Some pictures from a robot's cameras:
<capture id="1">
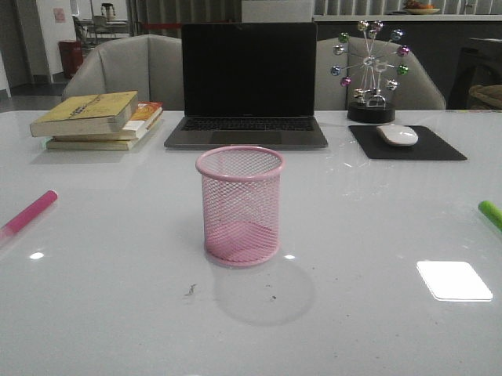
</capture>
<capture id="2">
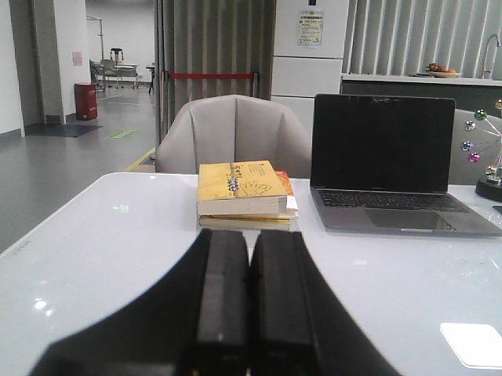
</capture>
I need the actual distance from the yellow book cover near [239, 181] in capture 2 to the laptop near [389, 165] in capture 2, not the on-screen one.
About 35.3cm.

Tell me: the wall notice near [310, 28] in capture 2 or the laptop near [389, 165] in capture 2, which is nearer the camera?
Pretty sure it's the laptop.

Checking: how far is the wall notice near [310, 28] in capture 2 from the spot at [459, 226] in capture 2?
It comes to 264.7cm.

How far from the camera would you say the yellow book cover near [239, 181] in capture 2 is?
It's 68.9cm away.

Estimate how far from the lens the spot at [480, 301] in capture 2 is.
Its depth is about 47.5cm.

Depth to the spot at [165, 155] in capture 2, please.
107.9cm.

